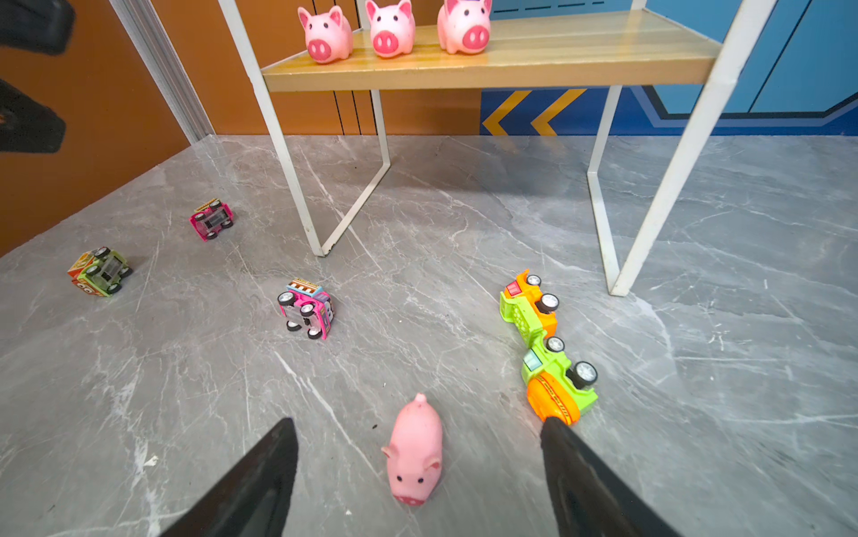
From the image, the width of the pig located at column 412, row 453 is estimated at 0.03 metres.
From the viewpoint of this photo, the pig located at column 412, row 453 is 0.16 metres away.
Measured in 3D, the distance from the green car located at column 108, row 267 to the pig located at column 412, row 453 is 0.36 metres.
